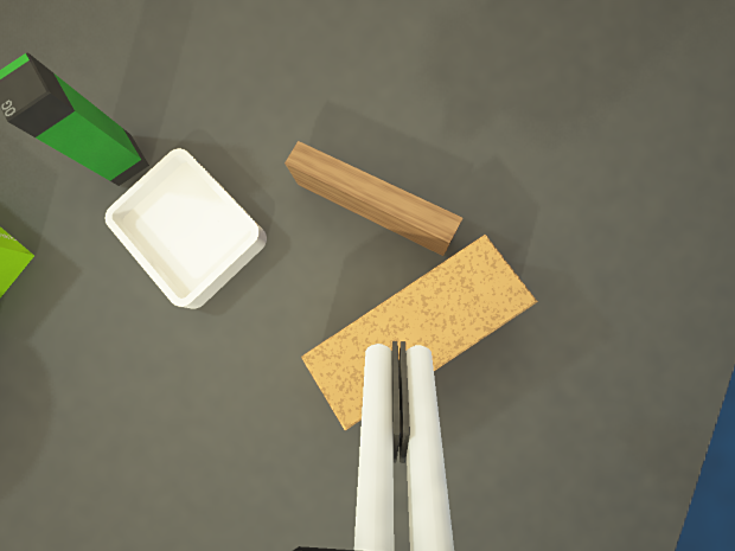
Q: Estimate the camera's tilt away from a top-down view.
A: 12 deg.
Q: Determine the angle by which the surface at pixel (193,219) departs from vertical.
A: 90 deg.
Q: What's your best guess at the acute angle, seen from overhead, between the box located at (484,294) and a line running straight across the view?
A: 33 deg.
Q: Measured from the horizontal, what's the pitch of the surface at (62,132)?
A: 90 deg.
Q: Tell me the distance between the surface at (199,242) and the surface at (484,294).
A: 16 cm.
